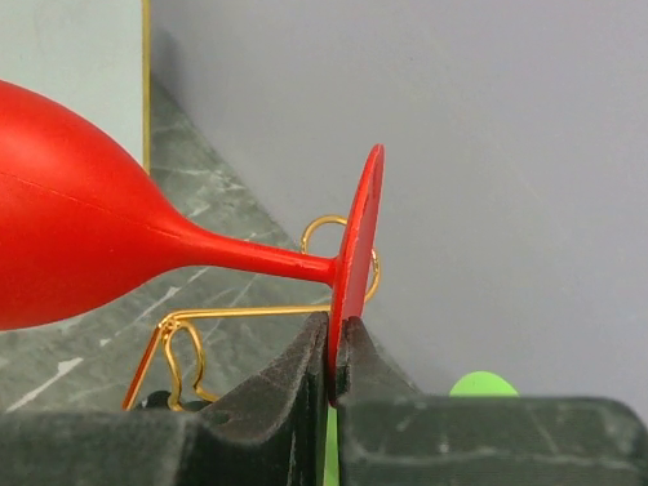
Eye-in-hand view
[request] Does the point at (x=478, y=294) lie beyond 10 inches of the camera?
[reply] yep
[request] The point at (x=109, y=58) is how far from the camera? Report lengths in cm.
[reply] It's about 50 centimeters away.
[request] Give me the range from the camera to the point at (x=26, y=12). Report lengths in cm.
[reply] Close to 46 centimeters.
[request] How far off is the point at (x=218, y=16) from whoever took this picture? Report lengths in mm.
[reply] The camera is 538 millimeters from the point at (x=218, y=16).
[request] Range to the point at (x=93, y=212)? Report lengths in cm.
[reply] Estimated at 14 centimeters.
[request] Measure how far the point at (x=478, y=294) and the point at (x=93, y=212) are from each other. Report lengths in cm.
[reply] The distance is about 44 centimeters.
